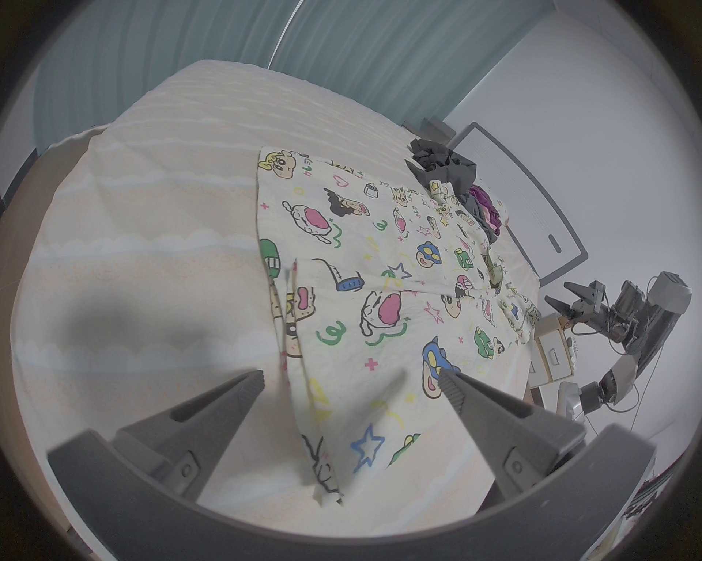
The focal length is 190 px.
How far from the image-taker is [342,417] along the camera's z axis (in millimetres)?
80

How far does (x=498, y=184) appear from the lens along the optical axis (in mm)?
1210

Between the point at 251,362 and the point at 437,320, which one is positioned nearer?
the point at 251,362

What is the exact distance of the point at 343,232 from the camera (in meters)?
0.189

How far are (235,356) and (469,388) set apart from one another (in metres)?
0.118

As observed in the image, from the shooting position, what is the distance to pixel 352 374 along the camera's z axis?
9.9cm

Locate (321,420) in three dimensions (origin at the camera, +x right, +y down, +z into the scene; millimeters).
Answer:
(-13, 65, 75)

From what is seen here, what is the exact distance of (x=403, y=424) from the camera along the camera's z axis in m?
0.100

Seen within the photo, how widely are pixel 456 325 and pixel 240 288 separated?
203 millimetres

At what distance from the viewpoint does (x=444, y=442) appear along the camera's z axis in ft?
0.393

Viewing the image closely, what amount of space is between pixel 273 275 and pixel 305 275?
2.4cm

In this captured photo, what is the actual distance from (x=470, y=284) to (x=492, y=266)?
0.746ft

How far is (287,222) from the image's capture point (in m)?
0.157

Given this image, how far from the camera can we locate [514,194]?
3.679ft

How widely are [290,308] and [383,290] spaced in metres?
0.074

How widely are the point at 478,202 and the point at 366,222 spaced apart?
1.679ft

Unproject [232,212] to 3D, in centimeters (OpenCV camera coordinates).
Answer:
(-9.7, -5.6, 13.6)

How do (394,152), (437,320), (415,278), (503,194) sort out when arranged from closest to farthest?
(437,320) < (415,278) < (394,152) < (503,194)

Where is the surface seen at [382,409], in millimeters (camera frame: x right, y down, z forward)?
(19, 74, 94)

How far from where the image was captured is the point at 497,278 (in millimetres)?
369

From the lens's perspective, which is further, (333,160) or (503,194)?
(503,194)

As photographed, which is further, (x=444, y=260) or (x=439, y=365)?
(x=444, y=260)

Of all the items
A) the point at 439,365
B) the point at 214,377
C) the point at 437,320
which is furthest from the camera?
the point at 437,320
